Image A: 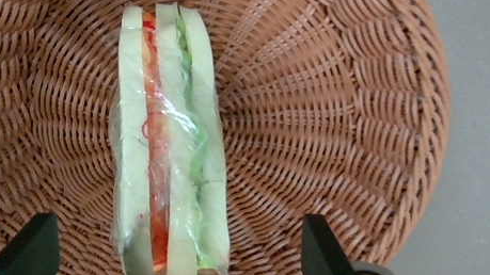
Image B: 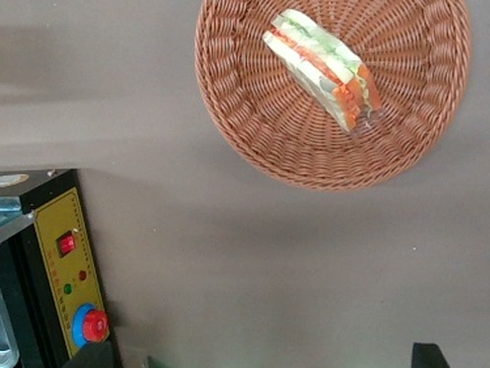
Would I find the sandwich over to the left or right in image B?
right
